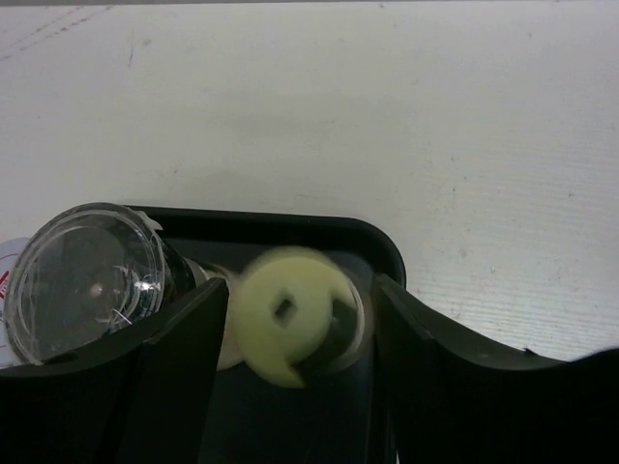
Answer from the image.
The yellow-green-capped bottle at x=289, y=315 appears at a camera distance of 13.7 cm.
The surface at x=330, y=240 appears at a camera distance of 24.8 cm.
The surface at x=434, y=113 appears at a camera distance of 27.5 cm.
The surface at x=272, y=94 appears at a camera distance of 30.6 cm.
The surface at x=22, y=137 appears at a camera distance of 34.0 cm.
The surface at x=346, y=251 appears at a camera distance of 25.1 cm.
